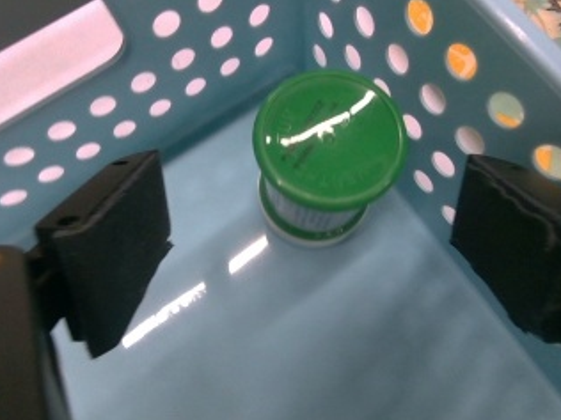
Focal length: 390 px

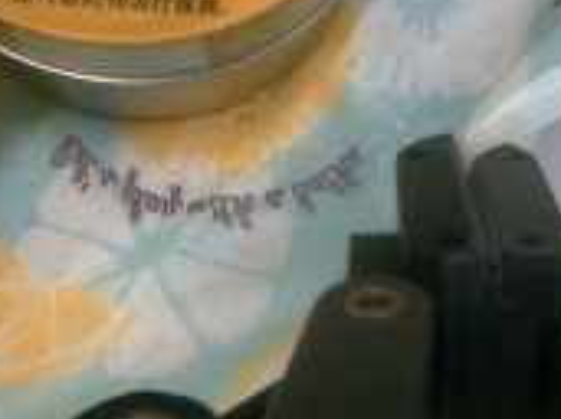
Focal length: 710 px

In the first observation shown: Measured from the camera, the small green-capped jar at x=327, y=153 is 0.098 m away.
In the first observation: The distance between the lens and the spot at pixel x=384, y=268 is 0.143 m.
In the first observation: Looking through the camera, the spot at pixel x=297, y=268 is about 0.144 m away.
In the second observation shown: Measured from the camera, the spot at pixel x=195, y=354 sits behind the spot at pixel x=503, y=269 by 0.036 m.
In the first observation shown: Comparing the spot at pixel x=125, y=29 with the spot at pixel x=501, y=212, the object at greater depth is the spot at pixel x=125, y=29.
